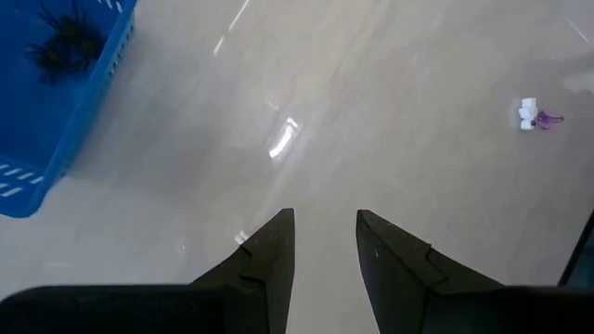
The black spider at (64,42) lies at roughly 20.5 centimeters from the camera.
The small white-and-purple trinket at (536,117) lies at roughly 34.5 centimeters from the camera.
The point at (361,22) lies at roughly 27.3 centimeters from the camera.
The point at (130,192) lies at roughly 23.3 centimeters from the camera.
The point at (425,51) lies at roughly 29.5 centimeters from the camera.
